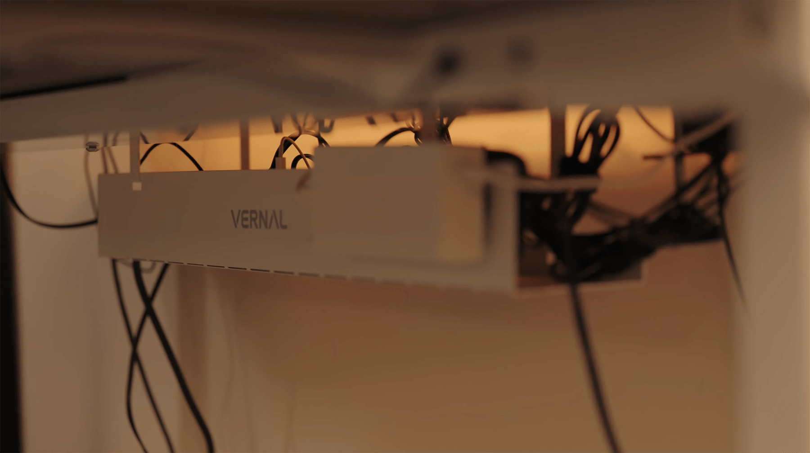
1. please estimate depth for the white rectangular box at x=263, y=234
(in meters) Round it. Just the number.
1.17
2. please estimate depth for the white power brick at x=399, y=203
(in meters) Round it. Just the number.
0.91
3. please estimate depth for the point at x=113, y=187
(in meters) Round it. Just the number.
1.44
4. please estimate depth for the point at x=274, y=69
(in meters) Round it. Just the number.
0.85
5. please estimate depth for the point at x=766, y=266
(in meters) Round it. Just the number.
0.96
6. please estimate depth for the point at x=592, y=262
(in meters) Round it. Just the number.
1.00
